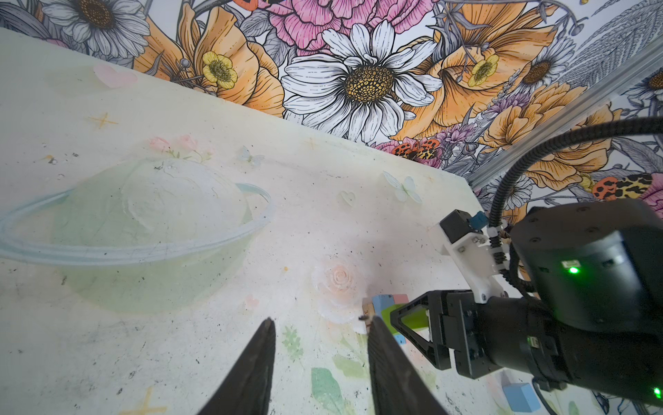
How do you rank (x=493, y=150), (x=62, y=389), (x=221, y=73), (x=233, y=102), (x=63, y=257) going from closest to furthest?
(x=62, y=389) → (x=63, y=257) → (x=221, y=73) → (x=233, y=102) → (x=493, y=150)

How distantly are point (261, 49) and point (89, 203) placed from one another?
1.067ft

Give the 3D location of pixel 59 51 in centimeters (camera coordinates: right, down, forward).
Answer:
(-38.6, -20.2, 33.8)

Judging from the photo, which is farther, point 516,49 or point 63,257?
point 516,49

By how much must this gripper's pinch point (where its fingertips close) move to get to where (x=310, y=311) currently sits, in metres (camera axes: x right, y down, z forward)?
(-0.016, 0.086, 0.210)

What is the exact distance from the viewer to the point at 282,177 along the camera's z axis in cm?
40.7

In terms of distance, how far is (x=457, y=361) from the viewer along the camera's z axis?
208mm

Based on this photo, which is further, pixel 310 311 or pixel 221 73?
pixel 221 73

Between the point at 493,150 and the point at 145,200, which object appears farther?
the point at 493,150

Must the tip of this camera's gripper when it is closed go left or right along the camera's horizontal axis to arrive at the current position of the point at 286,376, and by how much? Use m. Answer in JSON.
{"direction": "left", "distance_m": 0.040}

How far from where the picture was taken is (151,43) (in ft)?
1.226

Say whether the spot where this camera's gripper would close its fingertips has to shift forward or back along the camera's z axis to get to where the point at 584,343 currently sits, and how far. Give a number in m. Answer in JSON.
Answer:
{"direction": "forward", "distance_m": 0.065}

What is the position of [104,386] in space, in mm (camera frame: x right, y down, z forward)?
(-181, 145, 193)

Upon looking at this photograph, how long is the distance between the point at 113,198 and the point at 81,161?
60mm

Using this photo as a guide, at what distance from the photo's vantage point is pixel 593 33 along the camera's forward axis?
47.7cm

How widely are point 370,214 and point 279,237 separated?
7.84 inches

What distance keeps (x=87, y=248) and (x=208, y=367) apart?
0.165 m

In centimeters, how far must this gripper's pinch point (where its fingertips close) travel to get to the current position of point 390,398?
3.3

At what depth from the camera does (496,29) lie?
1.441 feet

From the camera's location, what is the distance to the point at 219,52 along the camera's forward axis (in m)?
0.399

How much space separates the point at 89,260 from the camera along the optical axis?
231 mm

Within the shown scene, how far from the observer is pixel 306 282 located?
1.061 feet

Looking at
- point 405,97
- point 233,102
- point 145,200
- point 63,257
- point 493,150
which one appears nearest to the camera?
point 63,257

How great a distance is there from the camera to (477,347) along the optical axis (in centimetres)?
20.9

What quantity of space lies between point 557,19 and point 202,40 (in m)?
0.655

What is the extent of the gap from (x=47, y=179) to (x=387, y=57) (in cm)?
52.0

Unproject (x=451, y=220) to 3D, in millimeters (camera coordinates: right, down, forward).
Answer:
(145, 21, 264)
